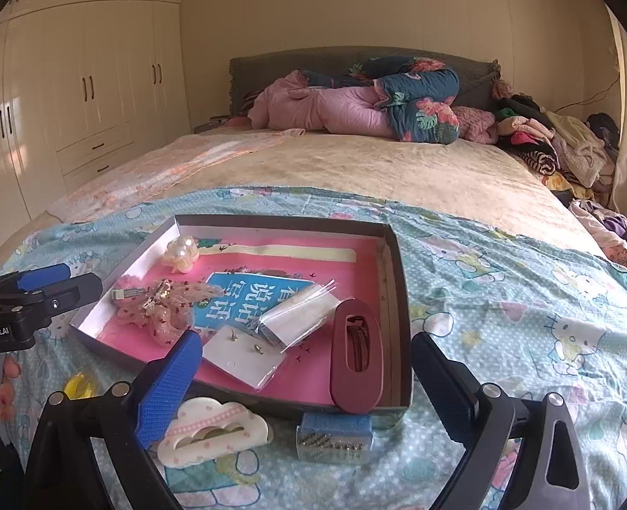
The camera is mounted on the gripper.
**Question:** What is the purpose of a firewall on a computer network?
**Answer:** A firewall monitors network traffic and blocks connections that its security rules do not permit.

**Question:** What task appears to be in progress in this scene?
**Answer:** Sorting small accessories into a box

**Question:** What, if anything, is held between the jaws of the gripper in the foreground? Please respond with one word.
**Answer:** Nothing

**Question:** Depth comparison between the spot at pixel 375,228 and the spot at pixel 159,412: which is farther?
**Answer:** The spot at pixel 375,228 sits farther back.

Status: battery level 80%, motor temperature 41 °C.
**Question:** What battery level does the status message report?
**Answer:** 80%

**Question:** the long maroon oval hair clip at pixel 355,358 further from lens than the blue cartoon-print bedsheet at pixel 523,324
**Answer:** No

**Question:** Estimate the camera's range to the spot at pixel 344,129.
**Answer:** It's roughly 1077 millimeters from the lens.

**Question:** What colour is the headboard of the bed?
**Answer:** The headboard is dark grey.

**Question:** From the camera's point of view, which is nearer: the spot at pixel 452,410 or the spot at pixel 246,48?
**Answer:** The spot at pixel 452,410 is closer to the camera.

